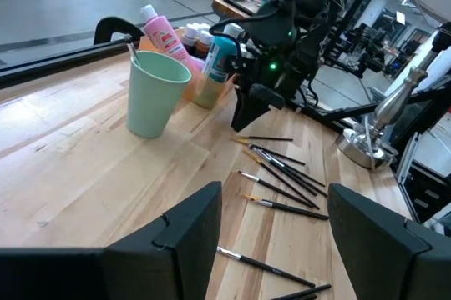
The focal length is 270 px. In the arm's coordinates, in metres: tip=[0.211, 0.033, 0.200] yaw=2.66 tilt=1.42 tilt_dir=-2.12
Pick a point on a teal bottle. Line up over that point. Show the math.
Teal bottle: pixel (218, 57)
Spot straight below the gripper: below the picture
Error right in the picture ≈ -0.056 m
Error up in the picture ≈ 0.429 m
Picture right, in the arm's axes = (cos(yaw), sin(yaw)) = (cos(2.66), sin(2.66)) = (-0.886, 0.463)
Picture up, in the arm's axes = (-sin(yaw), cos(yaw)) = (-0.463, -0.886)
Move = error right × picture right + error up × picture up = -0.056 × (-0.886, 0.463) + 0.429 × (-0.463, -0.886) = (-0.149, -0.406) m
New position = tip + move = (0.211, 0.033) + (-0.149, -0.406) = (0.062, -0.373) m
Length of the move = √((-0.149)² + (-0.406)²) = 0.432 m
Lined up before moving (within 0.02 m)? 0.432 ≥ 0.02, so no
